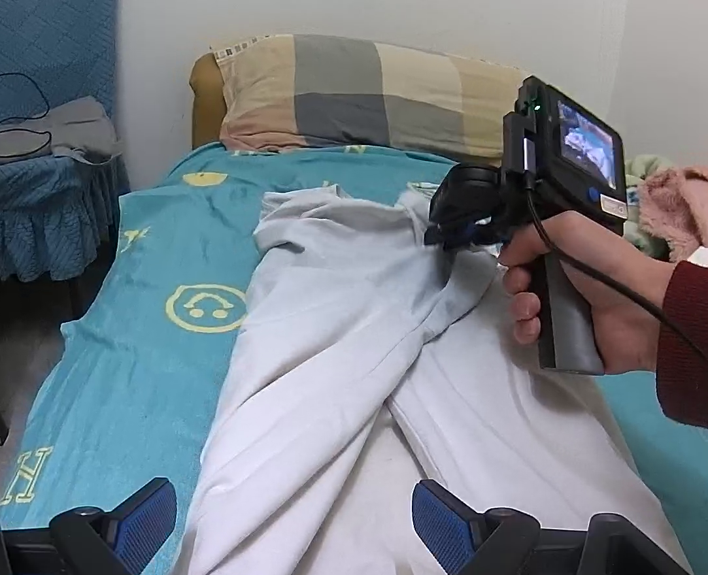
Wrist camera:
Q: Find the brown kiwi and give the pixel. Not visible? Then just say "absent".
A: absent
Q: From where this photo was taken, how far away is the plaid pillow located at (356, 92)? Use centimetres. Leave out the unit. Not visible? Then just say "absent".
A: 90.5
Q: At what distance from the camera does the teal bed sheet located at (134, 345) appear? Use centimetres. Leave out the unit. Not visible? Then just say "absent".
A: 33.7
Q: For this image, is the pale grey-white garment located at (343, 339) less than 70 centimeters away from the camera? Write 1 for yes and 0 for no. Not visible? Then just say "absent".
A: 1
